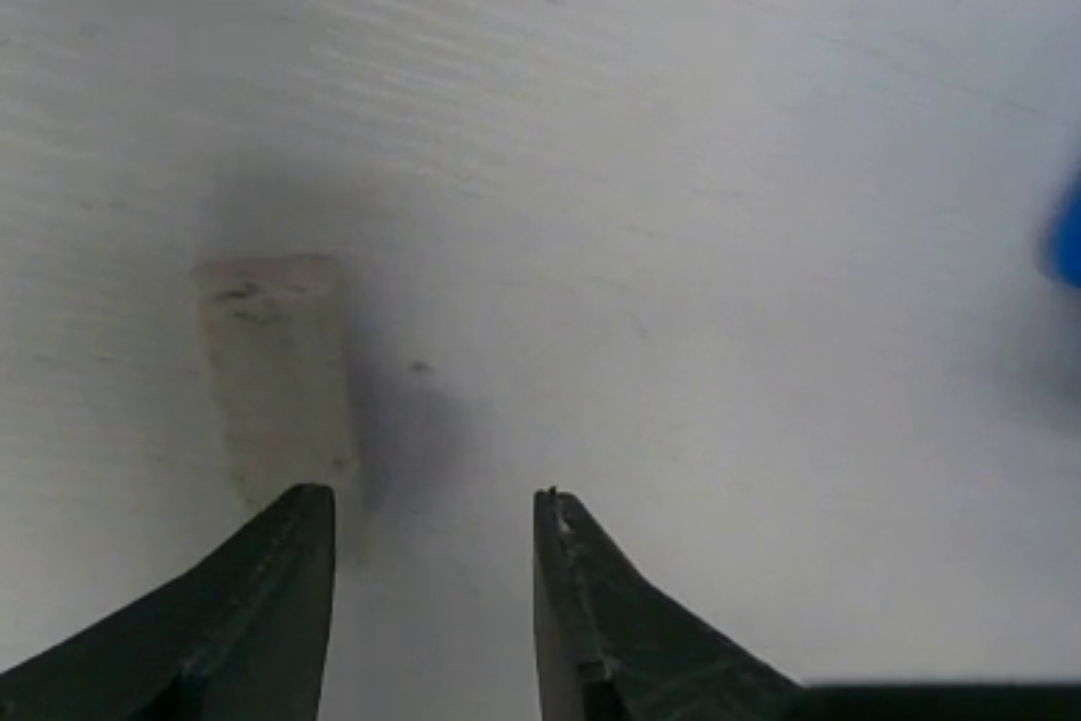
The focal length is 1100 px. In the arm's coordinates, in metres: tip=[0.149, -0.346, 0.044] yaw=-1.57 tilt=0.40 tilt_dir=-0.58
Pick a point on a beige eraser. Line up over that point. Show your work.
Beige eraser: at (275, 308)
Going straight down, the gripper lands at: (389, 389)
Offset right in the picture ~ -0.017 m
Offset up in the picture ~ 0.022 m
Picture right, in the arm's axes = (cos(yaw), sin(yaw)) = (cos(-1.57), sin(-1.57)) = (0.001, -1.000)
Picture up, in the arm's axes = (-sin(yaw), cos(yaw)) = (1.000, 0.001)
Move = offset right * picture right + offset up * picture up = -0.017 * (0.001, -1.000) + 0.022 * (1.000, 0.001) = (0.022, 0.017) m
Target = tip + move = (0.149, -0.346) + (0.022, 0.017) = (0.171, -0.329) m
Distance to move = sqrt(0.022**2 + 0.017**2) = 0.028 m
Lined up before moving (within 0.02 m)? 0.028 >= 0.02, so no
